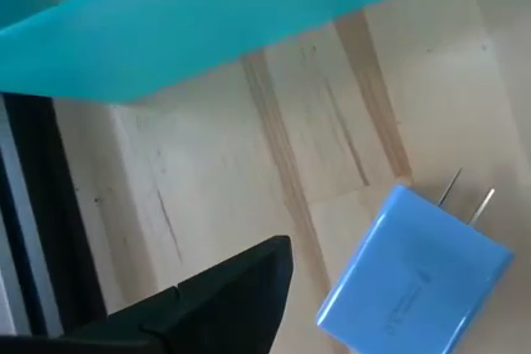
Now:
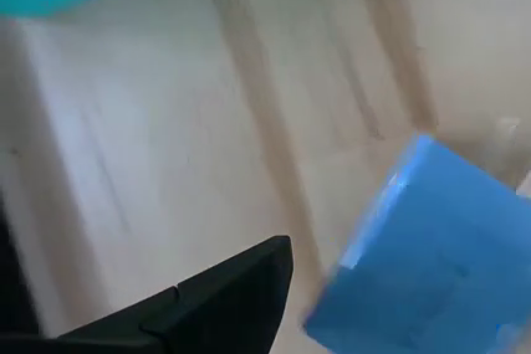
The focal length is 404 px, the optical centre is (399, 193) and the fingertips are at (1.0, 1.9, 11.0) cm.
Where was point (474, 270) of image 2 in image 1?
[434, 278]
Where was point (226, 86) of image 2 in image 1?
[257, 148]
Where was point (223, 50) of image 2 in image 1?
[254, 123]
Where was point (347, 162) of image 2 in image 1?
[346, 203]
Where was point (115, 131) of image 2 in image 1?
[174, 182]
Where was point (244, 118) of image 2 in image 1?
[270, 172]
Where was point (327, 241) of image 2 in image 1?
[333, 263]
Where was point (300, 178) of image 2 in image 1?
[311, 216]
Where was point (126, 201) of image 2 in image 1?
[181, 236]
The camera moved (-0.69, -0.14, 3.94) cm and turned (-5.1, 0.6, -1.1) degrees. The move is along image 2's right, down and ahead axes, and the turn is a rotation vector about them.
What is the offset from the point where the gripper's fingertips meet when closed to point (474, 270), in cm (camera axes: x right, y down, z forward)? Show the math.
In image 1: (434, 278)
Lens distortion: small
Without the rotation = (434, 278) rotated by (5.1, -0.6, 1.1) degrees = (428, 242)
Parallax in x = 428 - 474 = -46 px
Pixels from centre = 428 - 399 = 29 px
Depth = (focal length · move right - pixels from centre · move ahead) / parallax = (404 · (-0.69) - 29 · 3.94) / (-46) = (-278.76 - 114.26) / (-46) = -393.02 / (-46) = 8.5 cm
Right of the camera = (x - centre x) · depth / focal length = (474 - 399) · 8.5 / 404 = 1.6 cm
Down from the camera = (y - centre y) · depth / focal length = (270 - 193) · 8.5 / 404 = 1.6 cm
Offset = (right, down, depth) - fingertips = (1.6, 1.6, 8.5) - (1.0, 1.9, 11.0) = (0.6, -0.3, -2.5) cm
Between the fingers? maybe
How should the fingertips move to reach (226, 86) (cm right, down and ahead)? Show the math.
In image 1: (257, 148)
Lens distortion: small
Without the rotation = (257, 148) rotated by (5.1, -0.6, 1.1) degrees = (251, 108)
Parallax in x = 251 - 226 = 25 px
Pixels from centre = 251 - 399 = -148 px
Depth = (focal length · move right - pixels from centre · move ahead) / parallax = (404 · (-0.69) - (-148) · 3.94) / 25 = (-278.76 - (-583.12)) / 25 = 304.36 / 25 = 12.2 cm
Right of the camera = (x - centre x) · depth / focal length = (226 - 399) · 12.2 / 404 = -5.2 cm
Down from the camera = (y - centre y) · depth / focal length = (86 - 193) · 12.2 / 404 = -3.2 cm
Offset = (right, down, depth) - fingertips = (-5.2, -3.2, 12.2) - (1.0, 1.9, 11.0) = (-6.2, -5.1, 1.2) cm
Between the fingers? no
